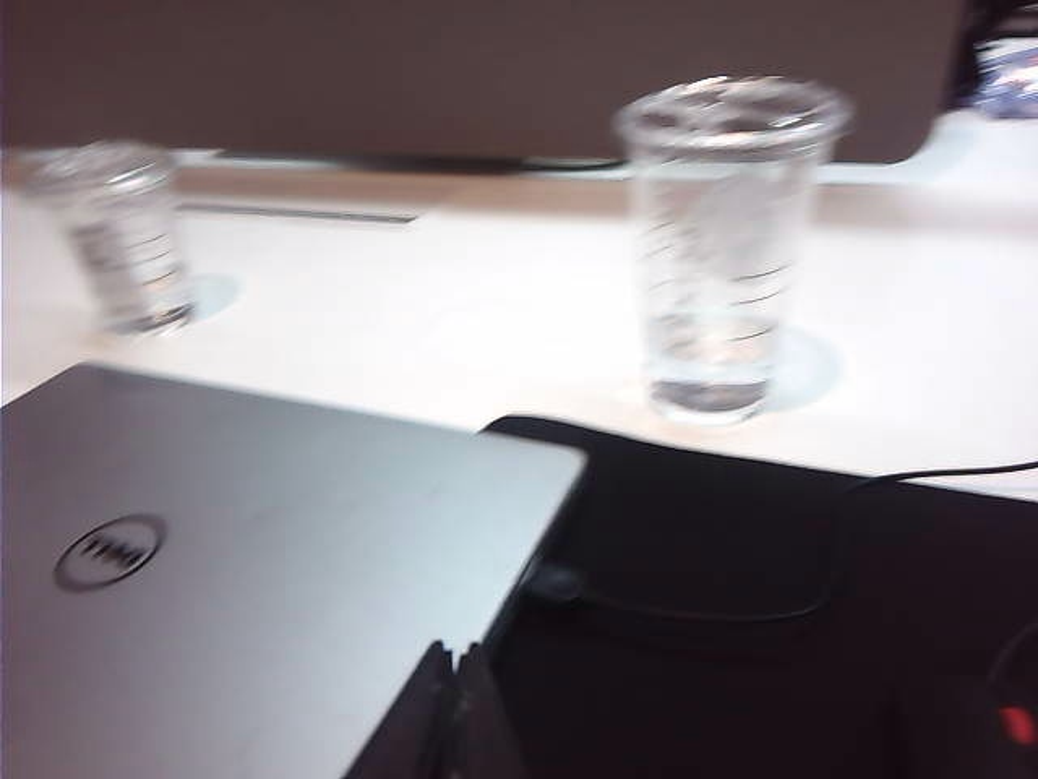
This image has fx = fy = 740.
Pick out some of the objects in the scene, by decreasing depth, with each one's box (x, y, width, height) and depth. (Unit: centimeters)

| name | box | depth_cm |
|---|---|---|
| clear plastic cup | [31, 141, 162, 192] | 46.0 |
| clear plastic cup | [616, 76, 235, 348] | 30.0 |
| silver Dell laptop | [0, 365, 582, 414] | 27.8 |
| black desk mat | [488, 417, 550, 362] | 27.2 |
| black cable | [527, 461, 511, 213] | 27.2 |

